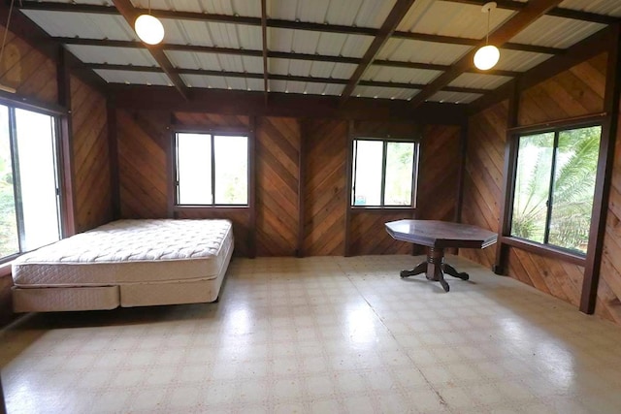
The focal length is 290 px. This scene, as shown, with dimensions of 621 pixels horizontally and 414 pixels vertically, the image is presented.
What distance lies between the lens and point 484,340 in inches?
92.7

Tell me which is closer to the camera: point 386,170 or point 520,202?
point 520,202

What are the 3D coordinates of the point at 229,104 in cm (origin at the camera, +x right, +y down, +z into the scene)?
(-119, -151, 427)

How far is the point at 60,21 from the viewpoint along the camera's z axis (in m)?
2.67

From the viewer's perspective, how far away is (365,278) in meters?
3.76

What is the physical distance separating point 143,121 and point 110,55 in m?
1.09

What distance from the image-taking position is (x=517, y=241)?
3.72 m

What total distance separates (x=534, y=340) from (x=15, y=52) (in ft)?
16.4

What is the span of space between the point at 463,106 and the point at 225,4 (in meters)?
3.90

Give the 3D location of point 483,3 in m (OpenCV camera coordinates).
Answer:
(1.38, -1.63, 2.32)

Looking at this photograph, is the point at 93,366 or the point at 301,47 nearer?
the point at 93,366

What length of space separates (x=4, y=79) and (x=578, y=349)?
5.06 meters

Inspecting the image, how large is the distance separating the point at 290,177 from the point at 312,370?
3070mm

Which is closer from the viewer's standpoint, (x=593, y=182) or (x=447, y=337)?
(x=447, y=337)

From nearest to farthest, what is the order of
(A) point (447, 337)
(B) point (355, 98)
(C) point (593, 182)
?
(A) point (447, 337), (C) point (593, 182), (B) point (355, 98)

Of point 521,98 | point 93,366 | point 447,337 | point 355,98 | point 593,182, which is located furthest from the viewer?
point 355,98

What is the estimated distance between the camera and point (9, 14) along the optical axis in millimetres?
2406

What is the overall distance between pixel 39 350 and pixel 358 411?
2.31 meters

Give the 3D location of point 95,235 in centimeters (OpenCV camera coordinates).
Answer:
(-238, 31, 322)

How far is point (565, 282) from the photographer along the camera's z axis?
123 inches

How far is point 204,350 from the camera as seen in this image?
7.11 ft

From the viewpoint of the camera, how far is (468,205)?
15.6ft

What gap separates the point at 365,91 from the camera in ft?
13.9
